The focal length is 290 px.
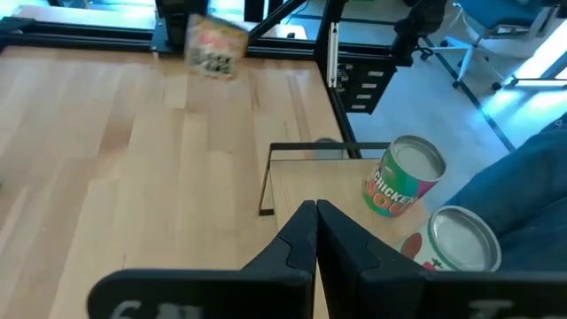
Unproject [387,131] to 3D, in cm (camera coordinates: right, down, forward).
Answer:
(68.3, -20.9, 192.6)

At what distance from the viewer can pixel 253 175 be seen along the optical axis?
1.738 ft

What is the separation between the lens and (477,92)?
7.815ft

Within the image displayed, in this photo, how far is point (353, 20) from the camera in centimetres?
291.7

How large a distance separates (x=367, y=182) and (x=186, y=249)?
0.927 ft

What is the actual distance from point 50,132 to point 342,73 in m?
0.697

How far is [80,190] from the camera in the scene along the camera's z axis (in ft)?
1.509

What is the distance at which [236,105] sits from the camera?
0.633m

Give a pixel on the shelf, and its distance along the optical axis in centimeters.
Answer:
[309, 181], 36.2 centimeters

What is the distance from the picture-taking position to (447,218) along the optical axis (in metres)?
0.268

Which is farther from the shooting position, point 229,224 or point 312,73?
point 312,73

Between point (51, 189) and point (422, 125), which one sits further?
point (422, 125)

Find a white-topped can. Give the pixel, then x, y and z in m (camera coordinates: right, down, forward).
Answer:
[461, 241], at (0.157, 0.071, 0.255)

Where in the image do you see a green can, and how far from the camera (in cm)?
(403, 177), 29.4 cm

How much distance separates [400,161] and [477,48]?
9.310 feet

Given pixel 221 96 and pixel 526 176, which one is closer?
pixel 221 96

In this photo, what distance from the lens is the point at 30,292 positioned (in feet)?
1.204

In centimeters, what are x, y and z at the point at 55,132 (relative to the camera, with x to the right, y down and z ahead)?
(-42.0, -5.5, 51.6)

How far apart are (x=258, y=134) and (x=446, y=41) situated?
9.447 feet

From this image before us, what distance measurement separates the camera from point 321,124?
25.17 inches
